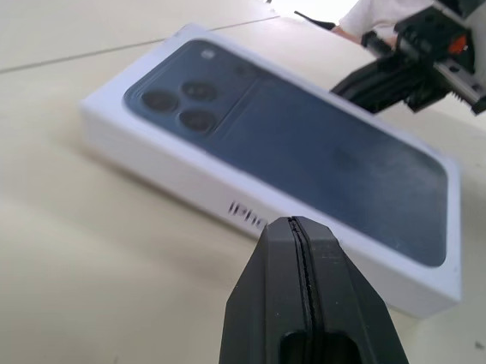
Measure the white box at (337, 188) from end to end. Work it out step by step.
Actual size ≈ 17.0 cm
Edges: (119, 74), (459, 252)
Size in pixels = √((459 - 119)² + (252 - 74)²) = 384 px
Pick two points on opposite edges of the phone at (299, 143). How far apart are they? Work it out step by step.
Actual size ≈ 15.3 cm
Edges: (153, 69), (446, 219)
Size in pixels = √((446 - 153)² + (219 - 69)²) = 329 px
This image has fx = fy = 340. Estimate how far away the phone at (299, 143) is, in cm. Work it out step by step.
Depth = focal length × actual size / size in pixels = 340 × 15.3 / 329 = 15.8 cm
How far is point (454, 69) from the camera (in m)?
0.19
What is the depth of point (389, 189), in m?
0.16
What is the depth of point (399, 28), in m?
0.20
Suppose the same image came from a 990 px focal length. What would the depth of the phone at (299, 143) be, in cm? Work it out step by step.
Depth = focal length × actual size / size in pixels = 990 × 15.3 / 329 = 46.0 cm
